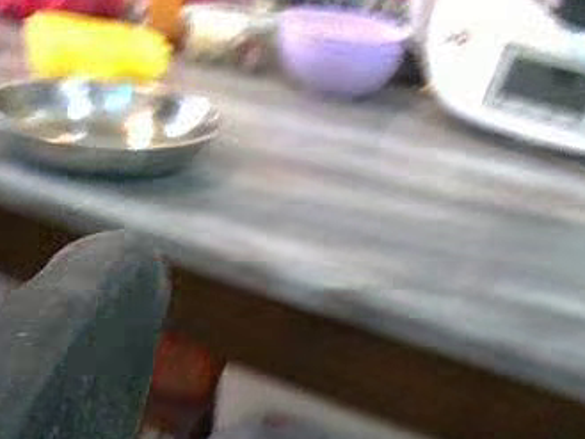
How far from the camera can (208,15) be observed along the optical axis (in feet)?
2.654

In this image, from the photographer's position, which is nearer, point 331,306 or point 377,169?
point 331,306

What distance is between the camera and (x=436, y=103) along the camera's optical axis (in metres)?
0.839

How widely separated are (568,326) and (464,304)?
0.057m

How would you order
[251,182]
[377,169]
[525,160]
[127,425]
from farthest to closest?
[525,160]
[377,169]
[251,182]
[127,425]

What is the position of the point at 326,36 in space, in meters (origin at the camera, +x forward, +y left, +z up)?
(0.738, -0.035, 0.187)

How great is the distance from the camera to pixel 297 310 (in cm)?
39.8

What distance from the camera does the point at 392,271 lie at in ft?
1.340

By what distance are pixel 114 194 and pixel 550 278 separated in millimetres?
269

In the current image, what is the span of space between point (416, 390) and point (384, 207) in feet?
0.469

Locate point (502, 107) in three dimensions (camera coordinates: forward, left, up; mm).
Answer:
(718, -211, 113)

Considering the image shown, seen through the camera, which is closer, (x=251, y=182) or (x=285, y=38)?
(x=251, y=182)

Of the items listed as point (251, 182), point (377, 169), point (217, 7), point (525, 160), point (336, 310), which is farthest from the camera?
point (217, 7)

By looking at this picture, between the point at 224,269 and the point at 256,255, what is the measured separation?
0.064 feet

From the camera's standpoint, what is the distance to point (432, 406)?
0.402 meters

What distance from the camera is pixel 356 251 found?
0.423 m

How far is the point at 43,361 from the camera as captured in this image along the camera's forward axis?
67 millimetres

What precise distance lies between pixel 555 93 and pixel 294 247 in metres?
0.415

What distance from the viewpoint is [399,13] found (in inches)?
37.58

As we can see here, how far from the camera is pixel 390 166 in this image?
0.590 meters

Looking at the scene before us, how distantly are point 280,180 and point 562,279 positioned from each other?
200 millimetres

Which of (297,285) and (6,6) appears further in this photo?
(6,6)

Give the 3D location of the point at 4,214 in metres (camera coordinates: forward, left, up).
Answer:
(0.458, 0.178, 0.003)
